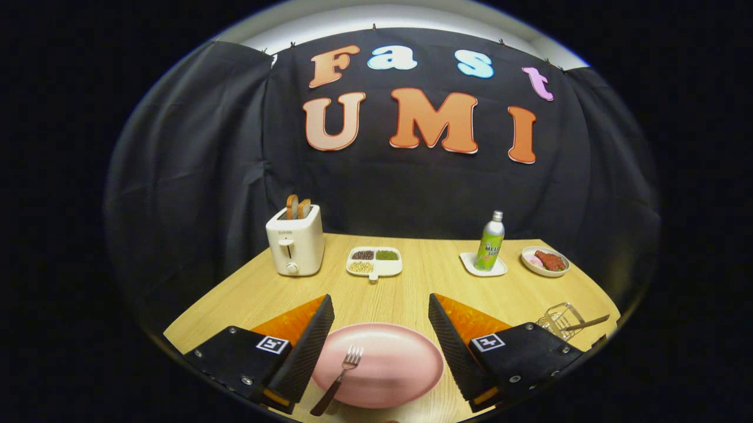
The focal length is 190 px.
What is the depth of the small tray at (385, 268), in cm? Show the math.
True span ≈ 16.0 cm
Opposite edges: (346, 262), (402, 266)
Span in pixels = √((402 - 346)² + (266 - 262)²) = 56 px
Distance from the camera = focal length · true span / span in pixels = 190 · 16.0 / 56 = 54.3 cm
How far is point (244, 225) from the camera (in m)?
0.78
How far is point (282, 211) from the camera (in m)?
0.53
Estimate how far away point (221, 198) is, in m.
0.68
